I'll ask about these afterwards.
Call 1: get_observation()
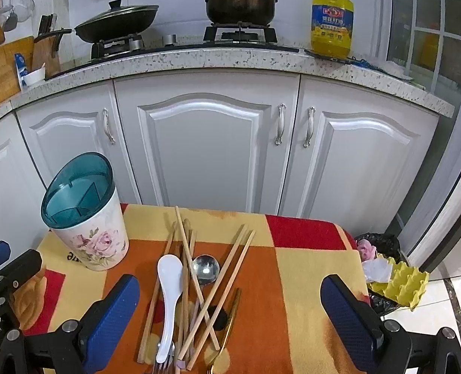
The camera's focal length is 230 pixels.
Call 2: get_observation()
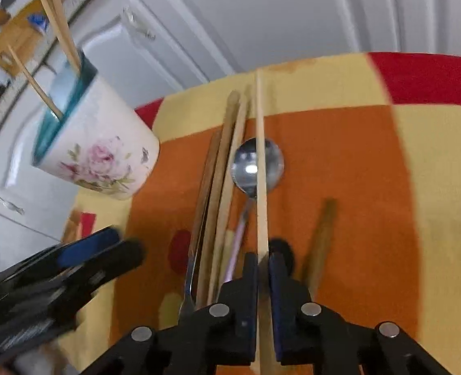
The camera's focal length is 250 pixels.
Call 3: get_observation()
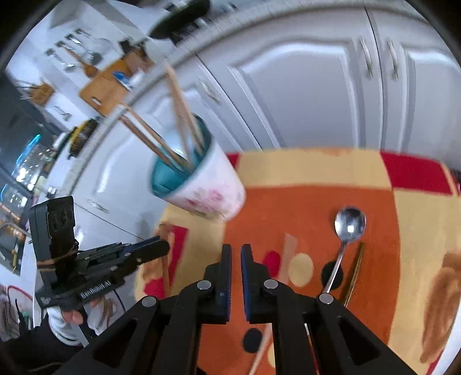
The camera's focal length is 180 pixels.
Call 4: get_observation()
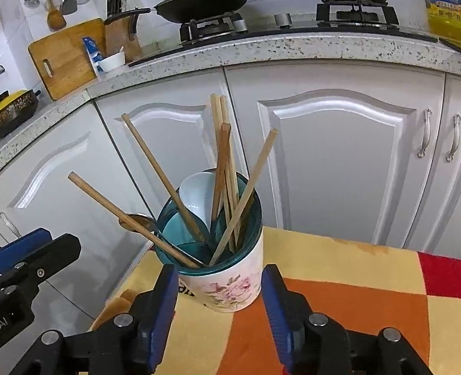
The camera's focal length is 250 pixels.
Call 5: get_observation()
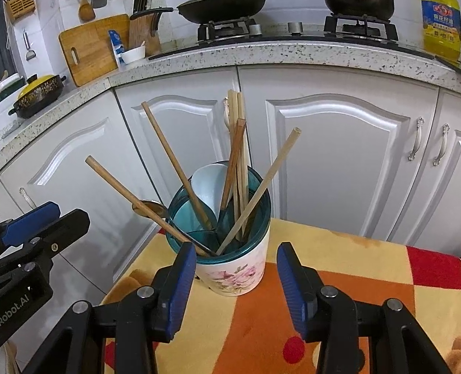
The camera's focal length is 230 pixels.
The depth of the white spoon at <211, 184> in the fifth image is 28 centimetres.
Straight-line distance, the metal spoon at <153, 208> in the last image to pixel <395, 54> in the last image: 46 centimetres.
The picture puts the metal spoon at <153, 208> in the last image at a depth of 24 centimetres.
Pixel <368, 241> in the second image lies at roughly 13 centimetres from the camera.
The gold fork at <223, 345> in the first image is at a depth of 22 centimetres.
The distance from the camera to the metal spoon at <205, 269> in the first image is 30 centimetres.
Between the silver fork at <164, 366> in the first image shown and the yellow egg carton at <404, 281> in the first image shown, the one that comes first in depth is the silver fork.
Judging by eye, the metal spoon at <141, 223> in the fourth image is 26 centimetres from the camera.
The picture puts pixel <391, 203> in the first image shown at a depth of 65 centimetres.
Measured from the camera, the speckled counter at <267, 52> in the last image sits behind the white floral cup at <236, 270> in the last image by 15 centimetres.
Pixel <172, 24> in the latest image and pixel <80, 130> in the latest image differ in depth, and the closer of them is pixel <80, 130> in the latest image.
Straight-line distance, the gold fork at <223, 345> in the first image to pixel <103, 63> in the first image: 62 centimetres.
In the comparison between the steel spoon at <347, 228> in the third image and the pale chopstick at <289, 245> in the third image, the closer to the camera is the steel spoon.
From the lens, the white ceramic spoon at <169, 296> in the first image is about 26 centimetres away.
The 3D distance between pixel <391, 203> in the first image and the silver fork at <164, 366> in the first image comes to 79 centimetres.
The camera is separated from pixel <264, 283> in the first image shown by 30 centimetres.
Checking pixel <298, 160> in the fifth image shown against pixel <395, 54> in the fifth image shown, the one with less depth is pixel <395, 54> in the fifth image shown.
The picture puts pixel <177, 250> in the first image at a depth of 33 centimetres.
